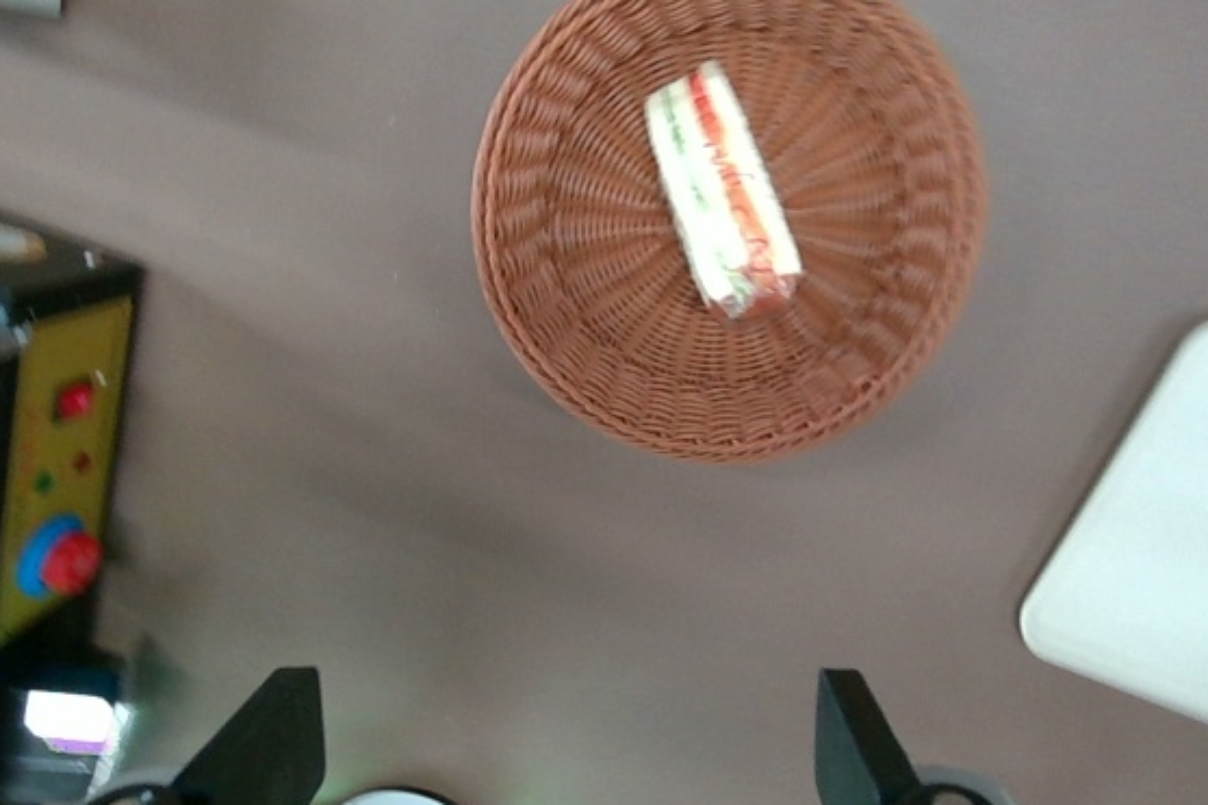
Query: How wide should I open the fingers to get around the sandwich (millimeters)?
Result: I'd put it at 55 mm.
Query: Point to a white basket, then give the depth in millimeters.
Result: I can't answer that: there isn't a white basket in the photo.
